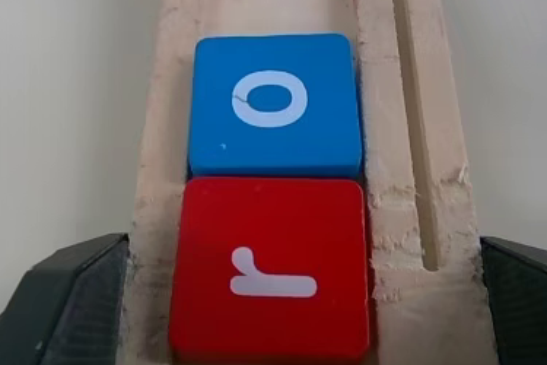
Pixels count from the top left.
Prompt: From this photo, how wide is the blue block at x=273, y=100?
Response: The blue block at x=273, y=100 is approximately 3.0 centimetres in width.

